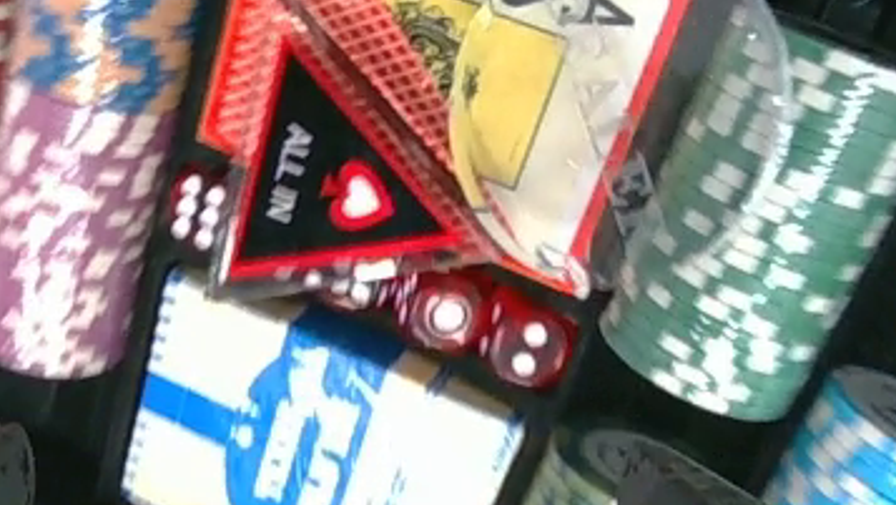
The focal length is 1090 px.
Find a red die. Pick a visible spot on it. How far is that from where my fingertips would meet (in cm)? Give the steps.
Where the fingertips would meet: pixel (315, 463), depth ≈ 14.9 cm
Red die: pixel (528, 342), depth ≈ 23.2 cm
Ahead = object depth - fingertip depth = 23.2 - 14.9 = 8.3 cm
Right of the fingertips ≈ 4.4 cm
Down from the fingertips ≈ -1.6 cm
Total distance = √(ahead² + right² + down²) = √(8.3² + 4.4² + (-1.6)²) = 9.5 cm
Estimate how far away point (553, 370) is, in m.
0.23
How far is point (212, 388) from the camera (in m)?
0.26
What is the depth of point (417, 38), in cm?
21.9
